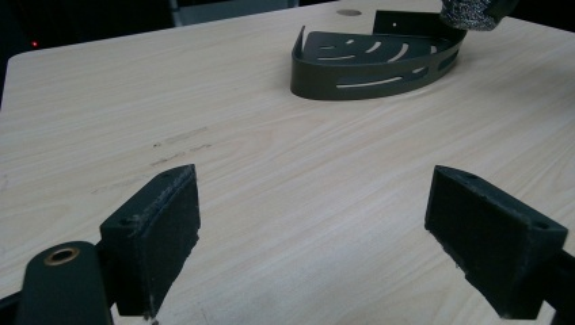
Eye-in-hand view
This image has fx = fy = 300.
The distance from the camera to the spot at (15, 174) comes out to 23.7 centimeters.
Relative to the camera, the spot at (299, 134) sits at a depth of 27.7 centimeters.
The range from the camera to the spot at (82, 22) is 104.3 centimeters.
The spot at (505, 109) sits 31.2 centimeters from the camera.
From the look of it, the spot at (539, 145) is 26.6 centimeters from the camera.
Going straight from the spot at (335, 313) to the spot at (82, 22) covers 130.5 centimeters.
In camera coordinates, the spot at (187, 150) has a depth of 25.9 centimeters.
